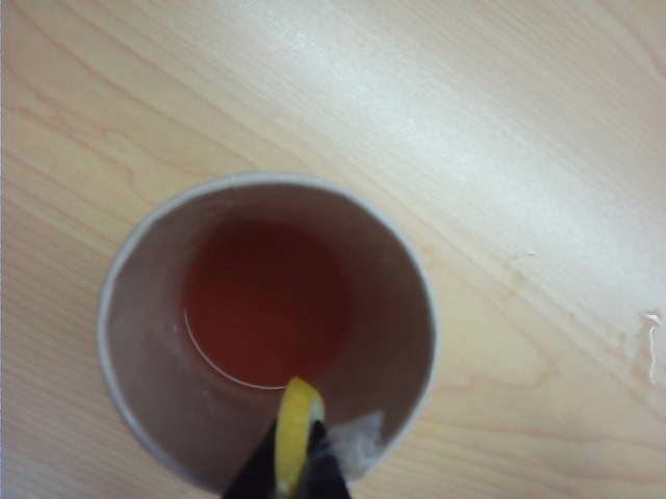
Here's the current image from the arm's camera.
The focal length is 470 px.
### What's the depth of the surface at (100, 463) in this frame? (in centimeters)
Depth: 18.6 cm.

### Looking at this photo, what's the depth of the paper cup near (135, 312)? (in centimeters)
Somewhere near 11.7 cm.

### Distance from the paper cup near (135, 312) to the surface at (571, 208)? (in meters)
It's about 0.195 m.

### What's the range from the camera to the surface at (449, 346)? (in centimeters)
About 21.2 cm.

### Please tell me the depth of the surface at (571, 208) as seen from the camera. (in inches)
8.8 in, roughly.

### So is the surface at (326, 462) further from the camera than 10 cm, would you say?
no

